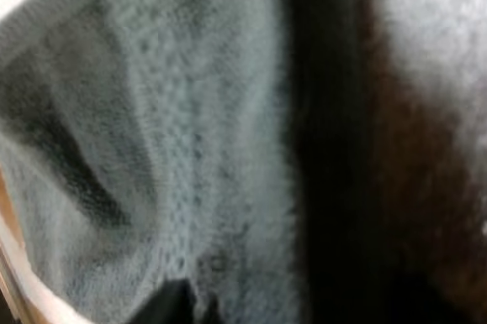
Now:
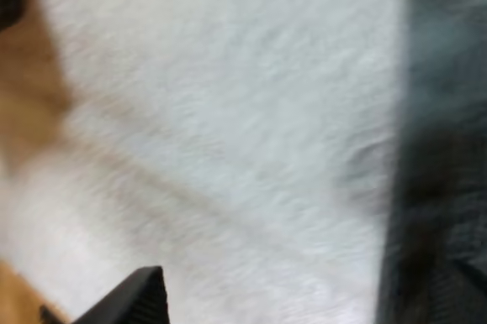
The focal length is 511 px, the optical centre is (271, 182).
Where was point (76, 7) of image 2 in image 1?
out of view
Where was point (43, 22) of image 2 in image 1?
out of view
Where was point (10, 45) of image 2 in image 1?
out of view
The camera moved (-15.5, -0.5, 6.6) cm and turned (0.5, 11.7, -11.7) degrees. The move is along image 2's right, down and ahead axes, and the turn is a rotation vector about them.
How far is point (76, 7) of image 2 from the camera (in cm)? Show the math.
Match in image 1: out of view, so can't triangulate
Estimated depth: about 25.6 cm
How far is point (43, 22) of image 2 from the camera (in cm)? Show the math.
Match in image 1: out of view, so can't triangulate
Estimated depth: about 28.0 cm
